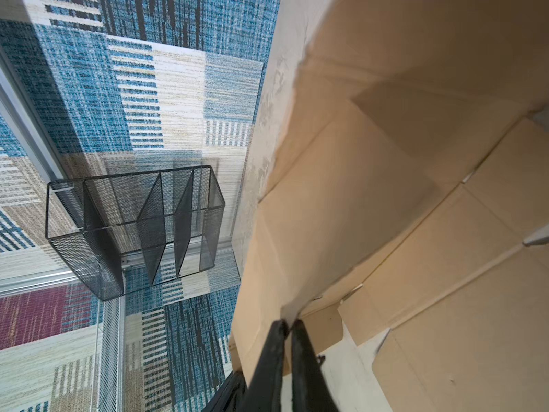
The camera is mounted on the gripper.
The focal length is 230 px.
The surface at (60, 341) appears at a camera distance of 26.2 in.
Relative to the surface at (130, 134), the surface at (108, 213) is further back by 5.3 in.
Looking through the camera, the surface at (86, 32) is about 14.1 in away.
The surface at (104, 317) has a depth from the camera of 27.7 in.
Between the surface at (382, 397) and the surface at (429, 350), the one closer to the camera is the surface at (429, 350).
